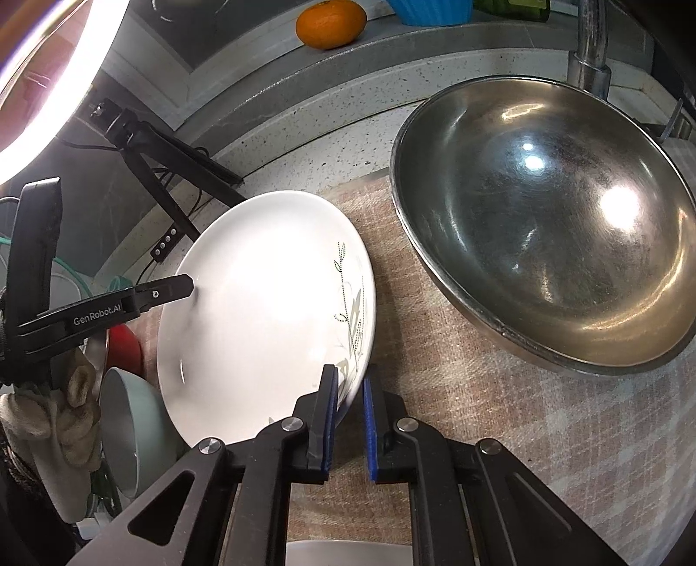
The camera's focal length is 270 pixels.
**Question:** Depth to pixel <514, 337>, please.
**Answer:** 5.5 centimeters

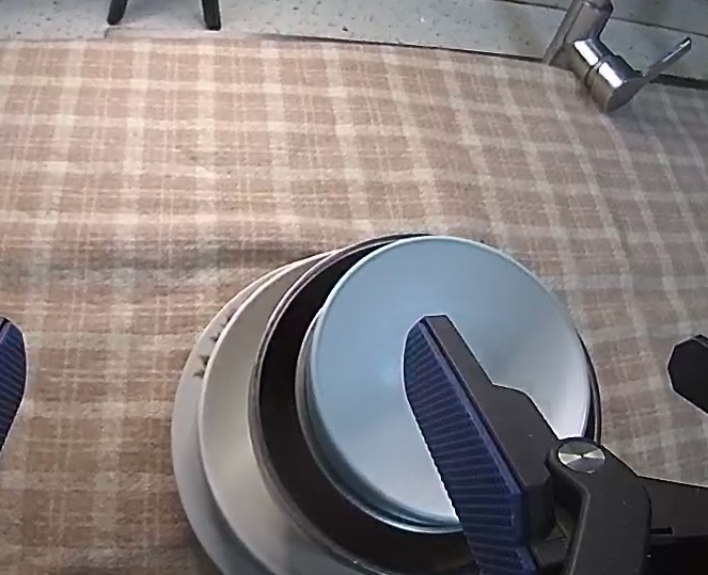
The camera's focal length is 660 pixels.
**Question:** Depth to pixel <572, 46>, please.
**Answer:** 52.6 centimeters

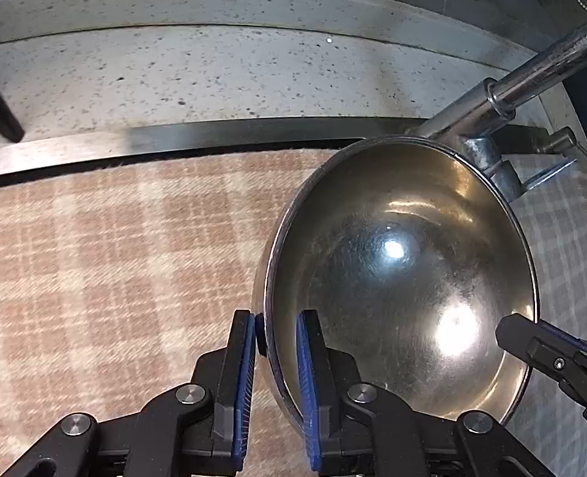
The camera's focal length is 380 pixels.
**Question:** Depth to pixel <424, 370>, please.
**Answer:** 16.5 centimeters

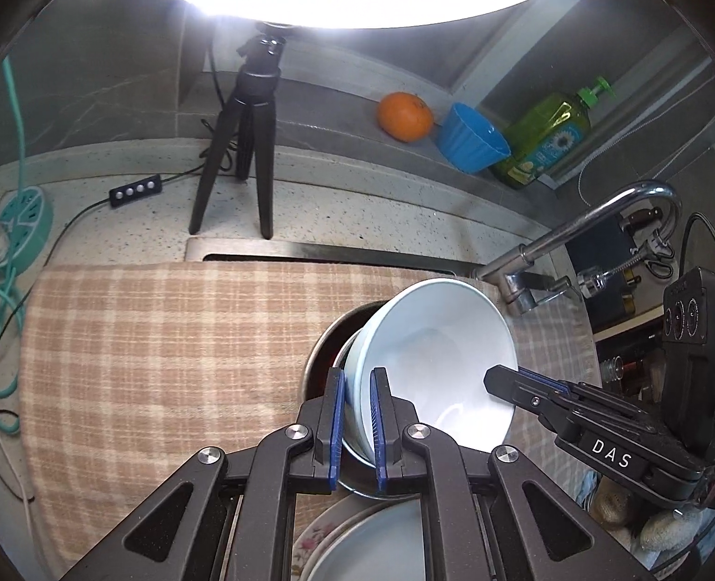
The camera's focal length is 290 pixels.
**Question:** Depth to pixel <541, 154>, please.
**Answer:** 35.7 centimeters

